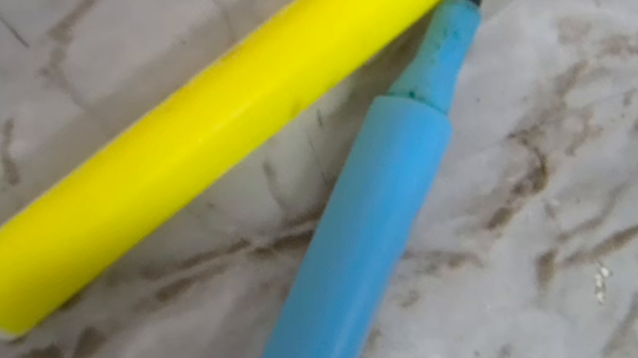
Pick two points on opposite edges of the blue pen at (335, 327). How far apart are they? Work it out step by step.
Actual size ~ 1.4 cm
Opposite edges: (284, 306), (364, 340)
Size in the image = sqrt((364 - 284)**2 + (340 - 306)**2) = 87 px
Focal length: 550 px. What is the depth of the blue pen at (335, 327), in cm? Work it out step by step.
Distance from the camera = focal length * actual size / size in the image = 550 * 1.4 / 87 = 8.9 cm
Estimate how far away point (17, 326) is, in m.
0.088
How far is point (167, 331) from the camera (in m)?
0.100
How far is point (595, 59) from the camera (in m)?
0.106
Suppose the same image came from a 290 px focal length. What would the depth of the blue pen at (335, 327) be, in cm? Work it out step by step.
Distance from the camera = focal length * actual size / size in the image = 290 * 1.4 / 87 = 4.7 cm
